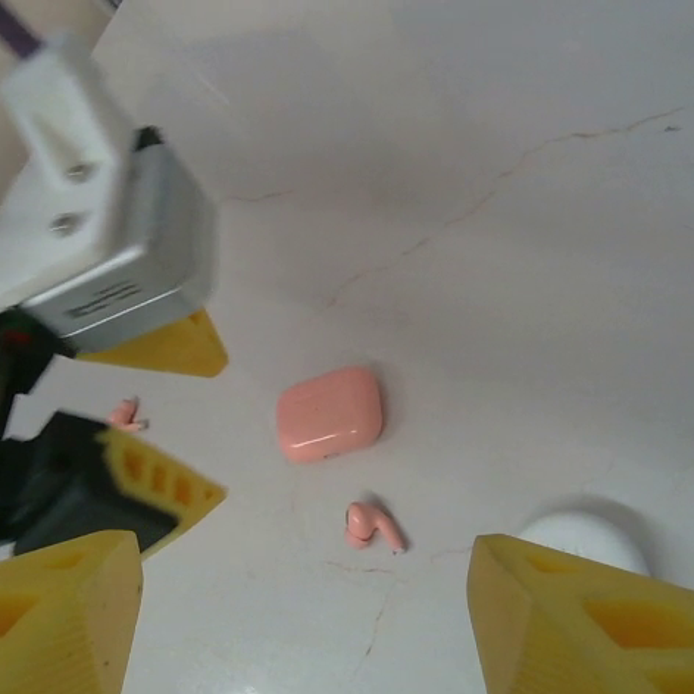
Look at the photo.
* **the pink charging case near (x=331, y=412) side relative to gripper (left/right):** right
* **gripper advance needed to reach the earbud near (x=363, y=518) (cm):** 14.0
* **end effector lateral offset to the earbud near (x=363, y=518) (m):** right: 0.029
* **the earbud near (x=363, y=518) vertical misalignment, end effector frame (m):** down: 0.120
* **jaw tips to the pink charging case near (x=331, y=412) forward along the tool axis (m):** 0.182
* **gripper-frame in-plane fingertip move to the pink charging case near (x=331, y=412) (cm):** right: 1.4, down: 8.8
